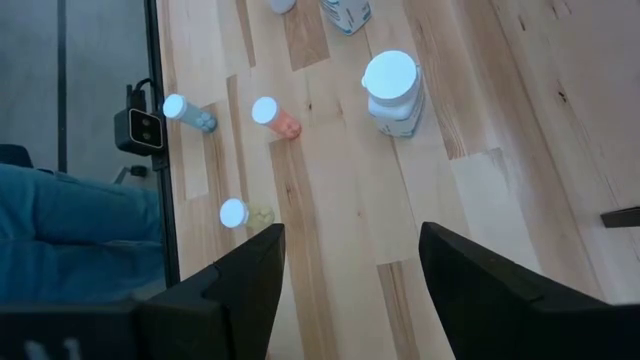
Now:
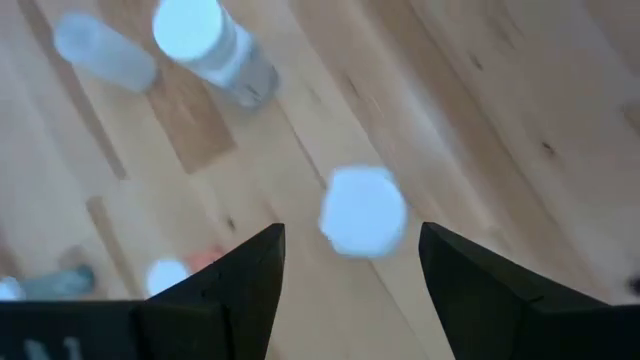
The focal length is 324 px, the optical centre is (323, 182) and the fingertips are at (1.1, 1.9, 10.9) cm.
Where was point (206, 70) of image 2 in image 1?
out of view
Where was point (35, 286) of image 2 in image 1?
[189, 110]
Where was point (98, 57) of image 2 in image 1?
out of view
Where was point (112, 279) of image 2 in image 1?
[226, 127]
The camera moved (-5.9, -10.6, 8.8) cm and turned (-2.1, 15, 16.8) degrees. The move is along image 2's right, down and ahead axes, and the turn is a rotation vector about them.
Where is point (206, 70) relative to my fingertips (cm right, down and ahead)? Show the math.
Match in image 1: out of view, so can't triangulate
Estimated depth ≈ 18.1 cm
Right of the camera = (x - centre x) * depth / focal length = (206 - 323) * 18.1 / 324 = -6.5 cm
Down from the camera = (y - centre y) * depth / focal length = (70 - 182) * 18.1 / 324 = -6.3 cm
Offset = (right, down, depth) - fingertips = (-6.5, -6.3, 18.1) - (1.1, 1.9, 10.9) = (-7.6, -8.2, 7.2) cm
Would the fingertips close on that exact spot? no
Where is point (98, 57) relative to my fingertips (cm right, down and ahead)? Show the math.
Match in image 1: out of view, so can't triangulate
Estimated depth ≈ 20.6 cm
Right of the camera ≈ -14.5 cm
Down from the camera ≈ -8.1 cm
Offset = (right, down, depth) - fingertips = (-14.5, -8.1, 20.6) - (1.1, 1.9, 10.9) = (-15.6, -10.0, 9.7) cm
Would the fingertips close on that exact spot? no
